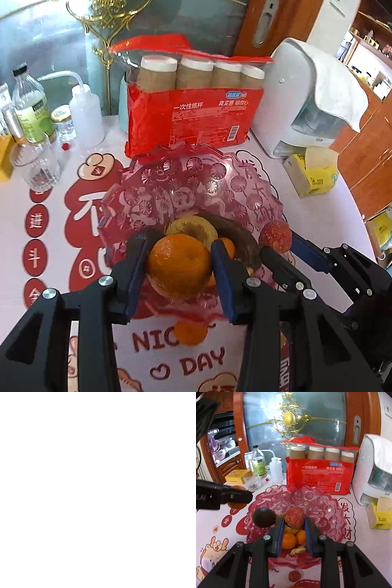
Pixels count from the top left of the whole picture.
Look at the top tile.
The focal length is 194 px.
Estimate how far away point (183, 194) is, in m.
0.343
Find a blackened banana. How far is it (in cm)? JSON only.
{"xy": [236, 235], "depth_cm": 27.2}
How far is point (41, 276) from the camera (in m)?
0.232
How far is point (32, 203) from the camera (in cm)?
28.7
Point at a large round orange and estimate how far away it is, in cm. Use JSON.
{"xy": [179, 268], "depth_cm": 9.4}
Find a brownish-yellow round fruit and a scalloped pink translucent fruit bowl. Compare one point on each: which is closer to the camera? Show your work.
Brownish-yellow round fruit: pixel (192, 230), depth ≈ 24.5 cm
Scalloped pink translucent fruit bowl: pixel (197, 178), depth ≈ 34.1 cm
Compare the depths: 24.5 < 34.1
Closer to the camera: brownish-yellow round fruit
